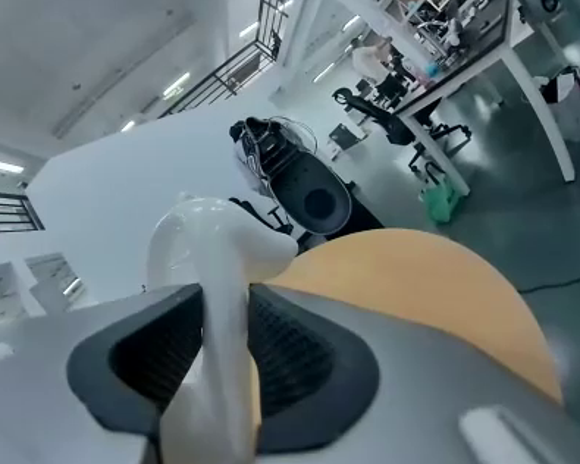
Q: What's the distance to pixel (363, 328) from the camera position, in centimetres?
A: 8 cm
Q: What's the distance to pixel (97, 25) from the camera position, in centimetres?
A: 164 cm
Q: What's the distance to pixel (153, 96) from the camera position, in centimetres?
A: 386 cm
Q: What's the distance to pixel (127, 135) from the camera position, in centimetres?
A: 199 cm
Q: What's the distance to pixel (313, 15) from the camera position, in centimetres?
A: 217 cm
